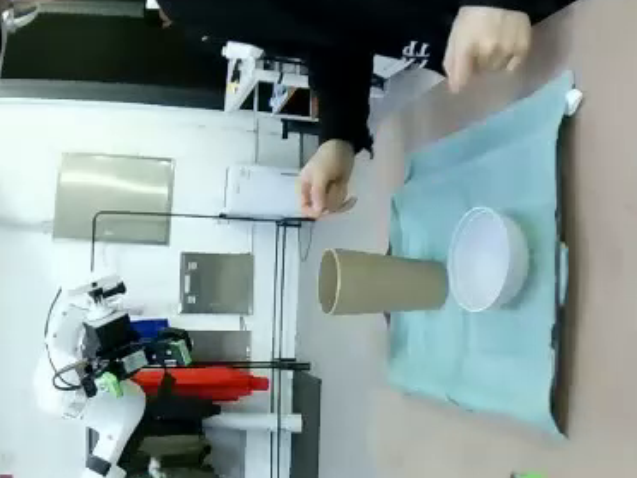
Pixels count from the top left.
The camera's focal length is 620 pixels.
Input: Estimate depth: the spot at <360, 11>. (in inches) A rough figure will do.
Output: 28 inches.
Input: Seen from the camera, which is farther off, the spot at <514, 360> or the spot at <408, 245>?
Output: The spot at <408, 245>.
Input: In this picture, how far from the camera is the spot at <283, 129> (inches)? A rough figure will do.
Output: 190 inches.
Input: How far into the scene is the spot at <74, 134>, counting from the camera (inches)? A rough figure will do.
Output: 173 inches.
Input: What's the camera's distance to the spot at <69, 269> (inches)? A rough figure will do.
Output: 167 inches.
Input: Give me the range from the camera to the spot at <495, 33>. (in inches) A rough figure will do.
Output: 23 inches.
